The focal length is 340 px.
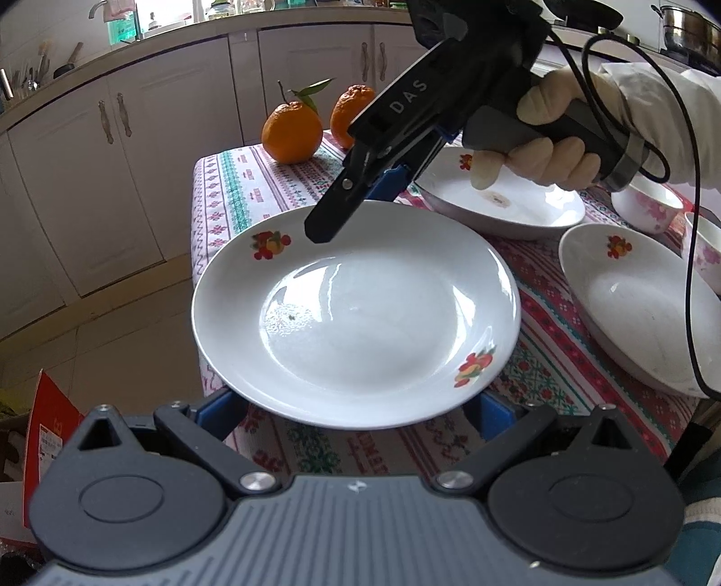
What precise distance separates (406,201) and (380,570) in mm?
307

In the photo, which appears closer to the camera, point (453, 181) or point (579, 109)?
point (579, 109)

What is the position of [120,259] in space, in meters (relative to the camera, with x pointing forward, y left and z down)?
(0.936, 0.806, -0.147)

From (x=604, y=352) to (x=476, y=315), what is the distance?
9.9cm

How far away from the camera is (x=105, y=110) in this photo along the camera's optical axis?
62.7 centimetres

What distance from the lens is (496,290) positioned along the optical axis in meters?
0.172

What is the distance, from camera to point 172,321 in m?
0.990

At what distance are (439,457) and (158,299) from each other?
1.186 metres

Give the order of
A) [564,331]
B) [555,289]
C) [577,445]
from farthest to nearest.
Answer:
1. [555,289]
2. [564,331]
3. [577,445]

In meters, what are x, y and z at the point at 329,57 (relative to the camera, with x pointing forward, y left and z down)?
(0.849, 0.088, -0.773)

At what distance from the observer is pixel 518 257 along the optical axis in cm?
24.7

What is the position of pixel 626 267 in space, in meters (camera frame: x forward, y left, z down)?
(0.225, -0.238, -0.032)

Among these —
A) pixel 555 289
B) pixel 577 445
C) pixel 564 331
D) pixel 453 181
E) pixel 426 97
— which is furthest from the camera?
pixel 453 181

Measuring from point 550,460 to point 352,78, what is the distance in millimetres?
1169

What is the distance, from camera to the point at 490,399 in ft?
0.364

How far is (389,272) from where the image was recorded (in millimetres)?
220

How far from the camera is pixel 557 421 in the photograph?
7.9cm

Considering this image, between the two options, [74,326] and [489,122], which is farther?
[74,326]

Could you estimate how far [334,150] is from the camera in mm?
432

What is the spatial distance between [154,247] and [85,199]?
0.311 meters

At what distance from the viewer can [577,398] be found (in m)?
0.154

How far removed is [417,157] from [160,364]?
95.0cm
